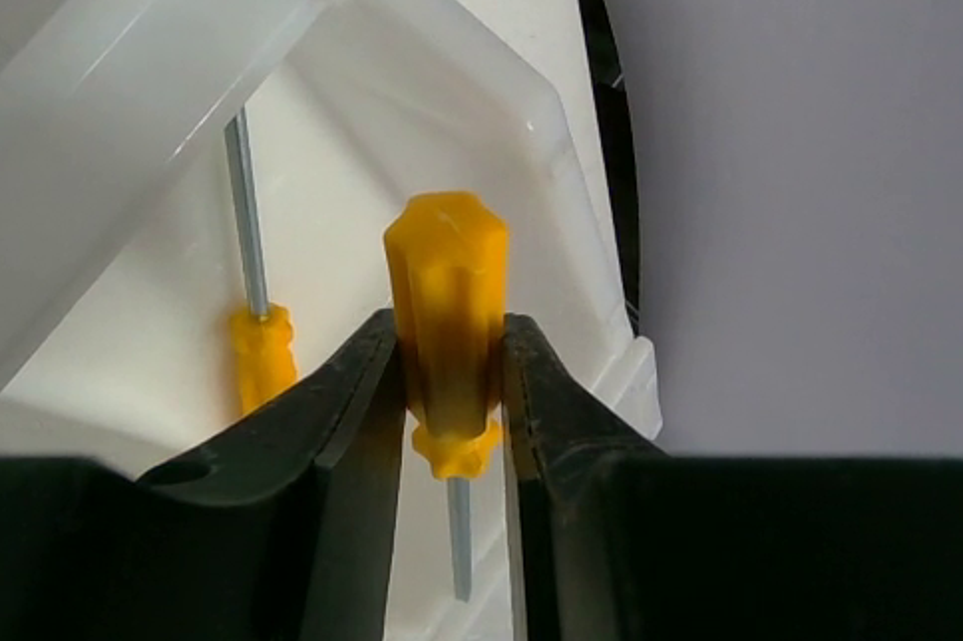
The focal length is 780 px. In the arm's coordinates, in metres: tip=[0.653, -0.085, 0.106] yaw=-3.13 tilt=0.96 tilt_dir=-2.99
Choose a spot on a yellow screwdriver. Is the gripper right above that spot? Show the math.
Yellow screwdriver: at (446, 245)
Going straight down, the gripper lands at: (195, 183)
Error right in the picture ≈ -0.015 m (measured parallel to the ground, though from here the point appears right of the landing spot)
Error up in the picture ≈ 0.040 m (measured parallel to the ground, though from here the point appears below the landing spot)
Picture right, in the arm's axes = (cos(yaw), sin(yaw)) = (cos(-3.13), sin(-3.13)) = (-1.000, -0.012)
Picture up, in the arm's axes = (-sin(yaw), cos(yaw)) = (0.012, -1.000)
Move = error right × picture right + error up × picture up = -0.015 × (-1.000, -0.012) + 0.040 × (0.012, -1.000) = (0.015, -0.040) m
New position = tip + move = (0.653, -0.085) + (0.015, -0.040) = (0.668, -0.125) m
Length of the move = √(0.015² + (-0.040)²) = 0.043 m
Lined up (within 0.02 m)? 0.043 ≥ 0.02, so no
